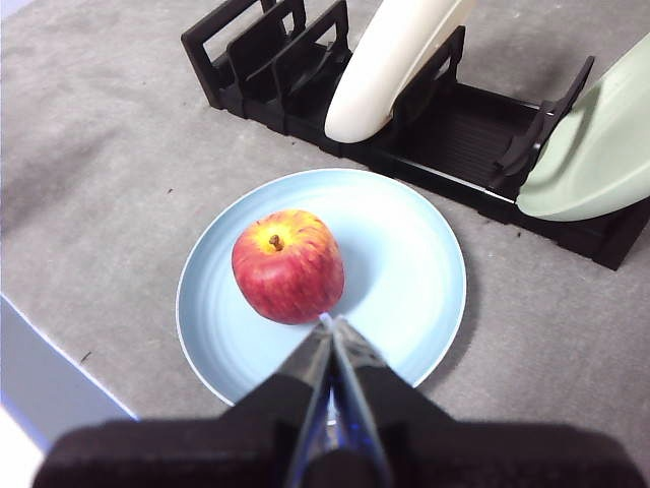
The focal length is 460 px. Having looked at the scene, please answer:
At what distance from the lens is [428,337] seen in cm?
29.9

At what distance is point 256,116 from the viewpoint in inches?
17.82

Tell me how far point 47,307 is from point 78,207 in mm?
103

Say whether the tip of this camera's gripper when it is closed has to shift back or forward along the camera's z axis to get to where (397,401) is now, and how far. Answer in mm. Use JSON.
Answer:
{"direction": "back", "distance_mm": 48}

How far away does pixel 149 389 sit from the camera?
1.034 ft

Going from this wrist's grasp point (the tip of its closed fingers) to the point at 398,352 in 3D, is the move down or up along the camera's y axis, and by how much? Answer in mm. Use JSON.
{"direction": "down", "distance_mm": 46}

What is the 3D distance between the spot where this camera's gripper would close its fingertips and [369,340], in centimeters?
18.2

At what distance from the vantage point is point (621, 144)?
0.981 feet

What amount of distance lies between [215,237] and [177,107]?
20.9 cm

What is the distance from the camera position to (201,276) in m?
0.34

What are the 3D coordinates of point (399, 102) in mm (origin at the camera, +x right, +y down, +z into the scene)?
(48, -102, 333)

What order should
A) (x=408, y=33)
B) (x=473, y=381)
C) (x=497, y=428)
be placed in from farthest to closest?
(x=473, y=381) > (x=408, y=33) > (x=497, y=428)

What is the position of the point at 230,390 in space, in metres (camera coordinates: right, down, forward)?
(-0.064, 0.092, 0.286)

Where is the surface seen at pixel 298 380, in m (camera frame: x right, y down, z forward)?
(-0.007, 0.028, 0.093)

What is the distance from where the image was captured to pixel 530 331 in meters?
0.30

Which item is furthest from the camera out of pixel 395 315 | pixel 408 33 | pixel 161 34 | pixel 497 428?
pixel 161 34

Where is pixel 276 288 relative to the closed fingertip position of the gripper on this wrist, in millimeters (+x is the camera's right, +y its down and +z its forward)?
(-33, 1, 137)

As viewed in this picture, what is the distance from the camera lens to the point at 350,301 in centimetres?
32.9

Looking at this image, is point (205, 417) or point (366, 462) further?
point (205, 417)

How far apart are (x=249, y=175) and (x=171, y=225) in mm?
82

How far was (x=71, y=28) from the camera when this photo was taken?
2.057 feet

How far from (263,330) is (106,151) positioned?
27.8 cm

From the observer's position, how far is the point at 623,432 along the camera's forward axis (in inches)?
10.21

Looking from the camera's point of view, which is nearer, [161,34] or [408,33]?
[408,33]

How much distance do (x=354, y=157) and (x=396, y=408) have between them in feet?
1.11

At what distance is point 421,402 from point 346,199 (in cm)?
29.4

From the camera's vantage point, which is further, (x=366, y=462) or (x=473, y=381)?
(x=473, y=381)
